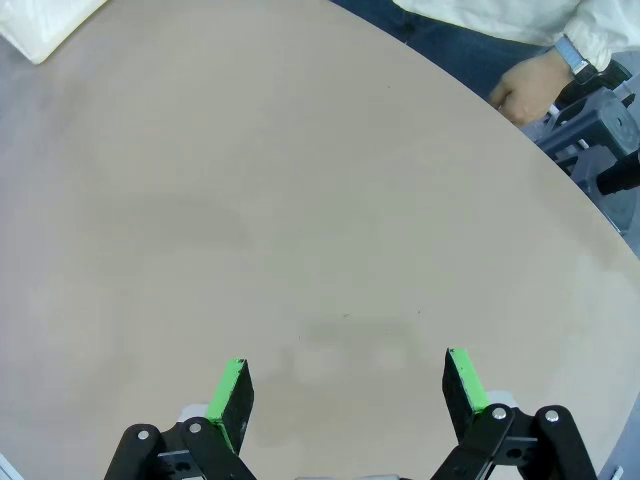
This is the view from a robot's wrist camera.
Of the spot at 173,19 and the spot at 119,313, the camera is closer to the spot at 119,313.
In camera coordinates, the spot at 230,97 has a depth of 11.9 inches.
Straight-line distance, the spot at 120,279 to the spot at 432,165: 11.0 inches.
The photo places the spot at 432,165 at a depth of 11.6 inches.
